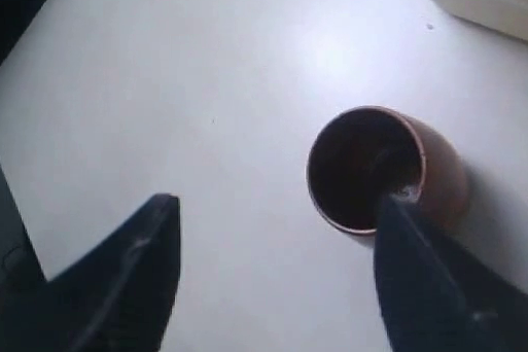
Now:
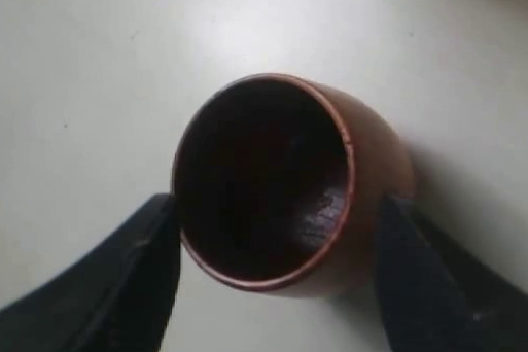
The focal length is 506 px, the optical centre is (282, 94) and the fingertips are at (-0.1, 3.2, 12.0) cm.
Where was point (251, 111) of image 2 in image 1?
[358, 129]
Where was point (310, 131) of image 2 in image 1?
[396, 147]
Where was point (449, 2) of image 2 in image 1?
[511, 67]
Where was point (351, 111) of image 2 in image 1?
[427, 136]
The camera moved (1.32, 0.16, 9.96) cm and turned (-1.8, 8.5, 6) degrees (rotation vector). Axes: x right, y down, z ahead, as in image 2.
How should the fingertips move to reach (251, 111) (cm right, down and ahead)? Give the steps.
In image 1: (358, 129)
Lens distortion: small
Without the rotation = (358, 129) rotated by (1.8, -8.5, -6) degrees = (285, 109)
Shift in x = 285 - 251 = 34 px
Pixels from centre = 285 - 282 = 3 px
Depth = (focal length * move right - pixels from centre * move ahead) / shift = (506 * 1.32 - 3 * 9.96) / 34 = (667.92 - 29.88) / 34 = 638.04 / 34 = 18.8 cm
Right of the camera = (x - centre x) * depth / focal length = (251 - 282) * 18.8 / 506 = -1.2 cm
Down from the camera = (y - centre y) * depth / focal length = (111 - 94) * 18.8 / 506 = 0.6 cm
From the fingertips = (right, down, depth) - fingertips = (-1.2, 0.6, 18.8) - (-0.1, 3.2, 12.0) = (-1.1, -2.6, 6.8) cm
Between the fingers? no
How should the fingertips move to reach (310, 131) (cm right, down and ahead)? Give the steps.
In image 1: (396, 147)
Lens distortion: small
Without the rotation = (396, 147) rotated by (1.8, -8.5, -6) degrees = (323, 122)
Shift in x = 323 - 310 = 13 px
Pixels from centre = 323 - 282 = 41 px
Depth = (focal length * move right - pixels from centre * move ahead) / shift = (506 * 1.32 - 41 * 9.96) / 13 = (667.92 - 408.36) / 13 = 259.56 / 13 = 20.0 cm
Right of the camera = (x - centre x) * depth / focal length = (310 - 282) * 20.0 / 506 = 1.1 cm
Down from the camera = (y - centre y) * depth / focal length = (131 - 94) * 20.0 / 506 = 1.5 cm
From the fingertips = (right, down, depth) - fingertips = (1.1, 1.5, 20.0) - (-0.1, 3.2, 12.0) = (1.2, -1.7, 8.0) cm
Between the fingers? no
